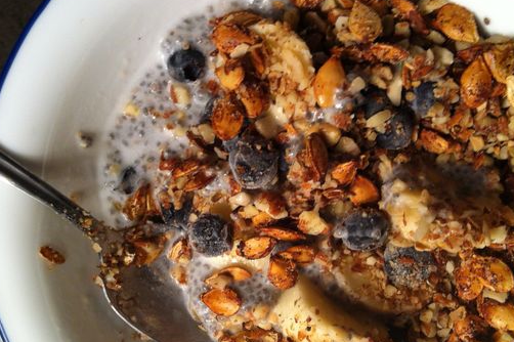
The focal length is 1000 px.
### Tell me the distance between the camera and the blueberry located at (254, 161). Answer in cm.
Around 26 cm

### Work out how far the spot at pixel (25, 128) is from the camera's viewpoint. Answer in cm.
Around 25 cm

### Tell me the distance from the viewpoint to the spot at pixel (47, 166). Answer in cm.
Around 26 cm

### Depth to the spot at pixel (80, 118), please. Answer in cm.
Around 26 cm

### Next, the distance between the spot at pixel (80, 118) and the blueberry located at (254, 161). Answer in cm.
Around 5 cm

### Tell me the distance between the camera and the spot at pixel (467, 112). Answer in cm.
Around 26 cm

